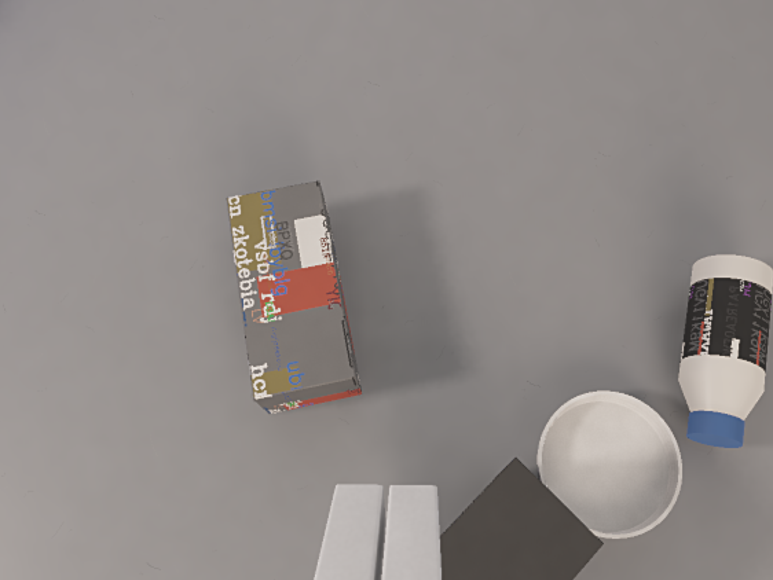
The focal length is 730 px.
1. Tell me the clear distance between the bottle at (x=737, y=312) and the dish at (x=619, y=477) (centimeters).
0.7
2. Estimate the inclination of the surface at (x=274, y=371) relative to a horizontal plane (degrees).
0
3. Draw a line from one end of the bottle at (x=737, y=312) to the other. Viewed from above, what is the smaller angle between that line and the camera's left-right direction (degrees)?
75
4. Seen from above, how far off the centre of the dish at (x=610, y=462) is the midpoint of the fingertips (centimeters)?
12.1
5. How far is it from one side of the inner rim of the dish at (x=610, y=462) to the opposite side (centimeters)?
7.8
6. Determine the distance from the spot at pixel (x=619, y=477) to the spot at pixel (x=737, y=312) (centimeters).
11.7
